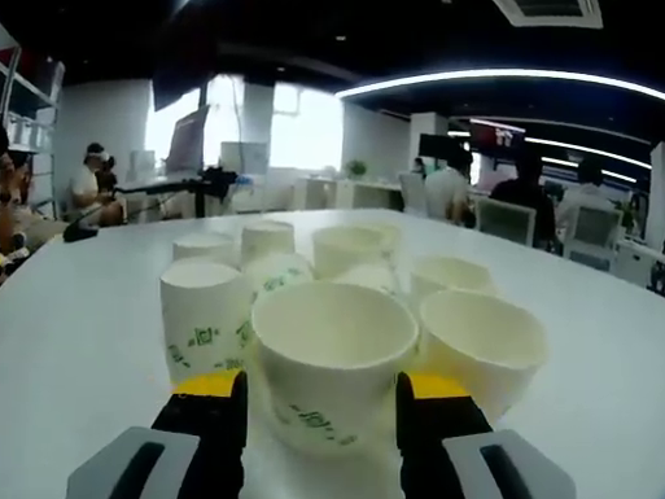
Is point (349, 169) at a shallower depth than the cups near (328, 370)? No.
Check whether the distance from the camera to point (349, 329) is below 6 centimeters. No.
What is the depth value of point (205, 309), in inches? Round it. Somewhere near 5 inches.
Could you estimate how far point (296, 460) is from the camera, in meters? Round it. 0.12 meters or so.
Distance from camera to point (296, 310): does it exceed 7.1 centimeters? Yes.
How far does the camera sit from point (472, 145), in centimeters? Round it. It's about 241 centimeters away.
